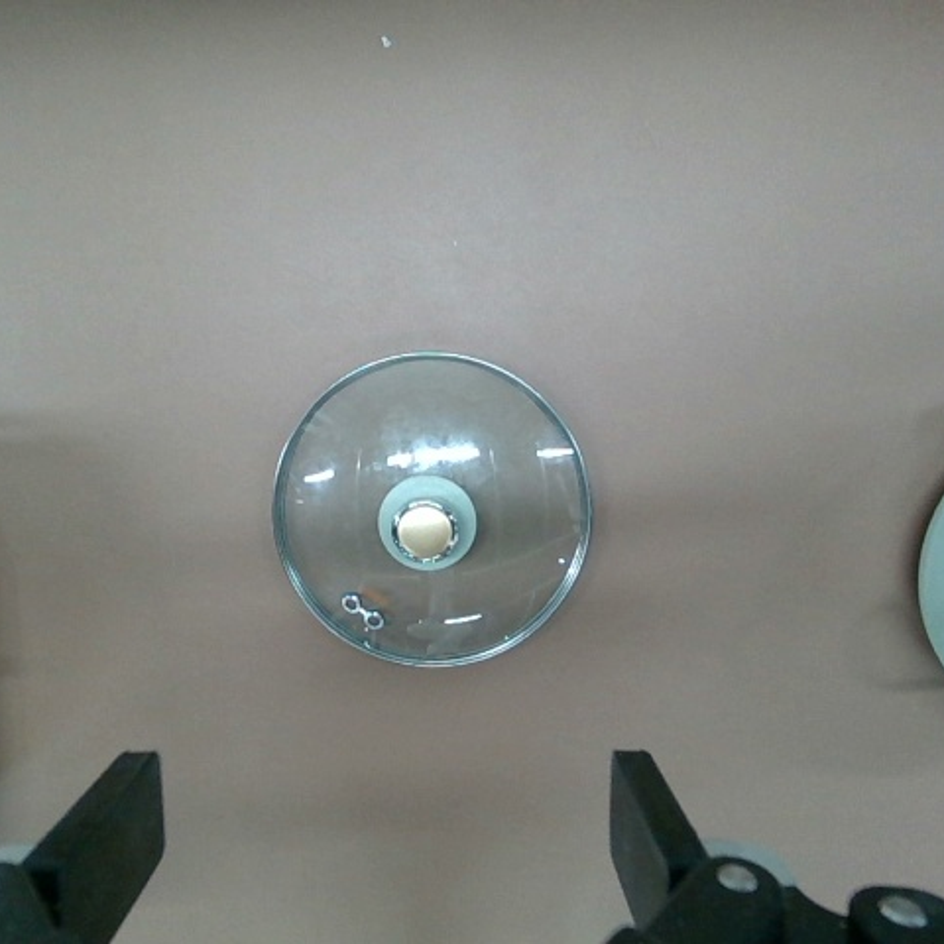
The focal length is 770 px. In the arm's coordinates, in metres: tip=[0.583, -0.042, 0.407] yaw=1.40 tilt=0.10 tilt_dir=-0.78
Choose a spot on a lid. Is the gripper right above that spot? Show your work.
Lid: at (433, 506)
Where the gripper would land: (454, 470)
Error right in the image ~ -0.015 m
Error up in the image ~ -0.022 m
Image right, in the arm's axes = (cos(yaw), sin(yaw)) = (cos(1.40), sin(1.40)) = (0.170, 0.985)
Image up, in the arm's axes = (-sin(yaw), cos(yaw)) = (-0.985, 0.170)
Move = error right * image right + error up * image up = -0.015 * (0.170, 0.985) + (-0.022) * (-0.985, 0.170) = (0.019, -0.019) m
Goal = tip + move = (0.583, -0.042) + (0.019, -0.019) = (0.602, -0.061) m
Length of the move = sqrt(0.019**2 + (-0.019)**2) = 0.027 m
Lined up (within 0.02 m)? 0.027 >= 0.02, so no
